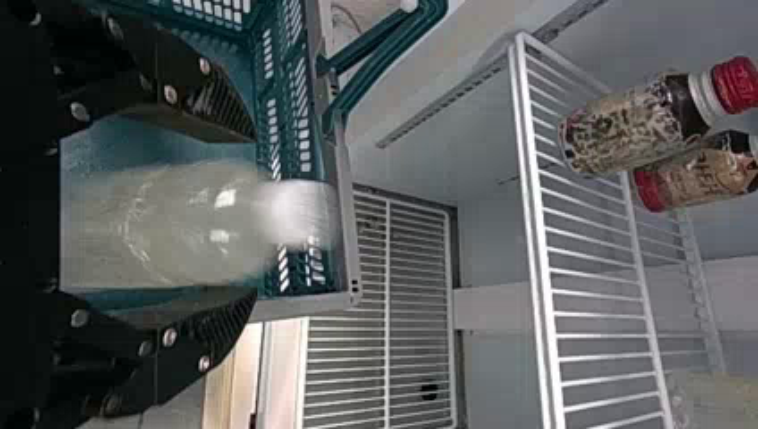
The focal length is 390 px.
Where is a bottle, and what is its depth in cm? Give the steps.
Position in the image: (639, 126)
Opposite edges: (648, 83), (676, 153)
Size in pixels = sqrt((676 - 648)^2 + (153 - 83)^2) = 75 px
Physical size: about 5.9 cm
Distance from the camera = focal length * physical size / size in pixels = 390 * 5.9 / 75 = 30.7 cm
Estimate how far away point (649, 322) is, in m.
0.370
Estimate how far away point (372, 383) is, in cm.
70.1
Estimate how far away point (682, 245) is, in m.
0.504
